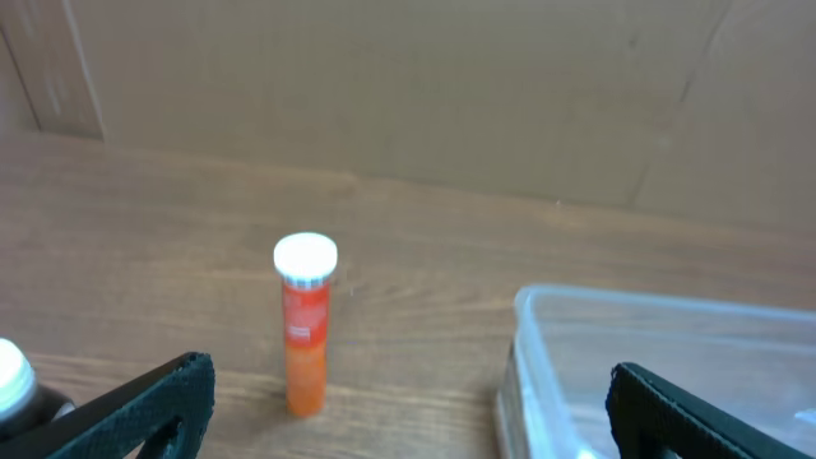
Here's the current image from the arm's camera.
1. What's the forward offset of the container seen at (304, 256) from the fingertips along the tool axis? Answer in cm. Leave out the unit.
12.9
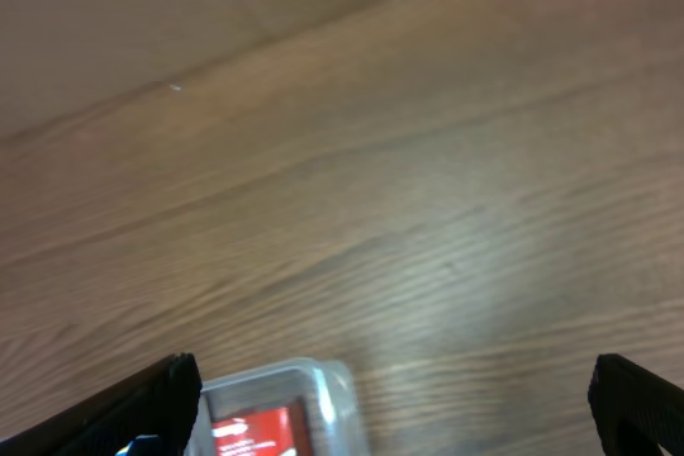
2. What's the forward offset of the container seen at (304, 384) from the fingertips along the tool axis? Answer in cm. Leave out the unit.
21.2
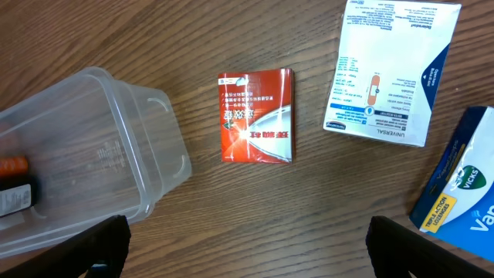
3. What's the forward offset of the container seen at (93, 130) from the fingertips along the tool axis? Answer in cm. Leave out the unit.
23.2
